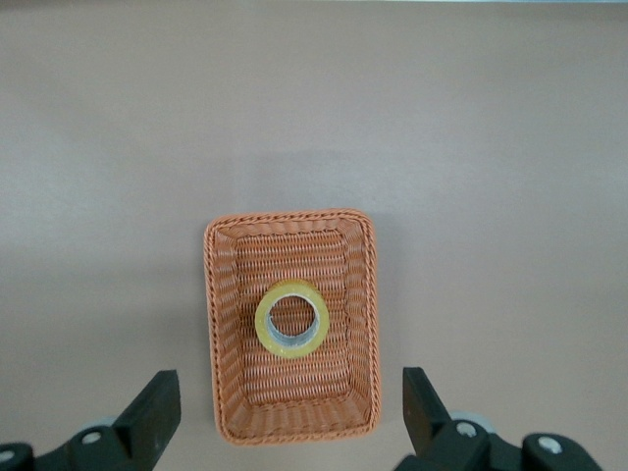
How far ahead of the fingertips, along the gripper's axis, is the tape?
A. 39.4 cm B. 18.2 cm
A.
Tell me whether the tape is left or right of the end effector.
A. right B. left
B.
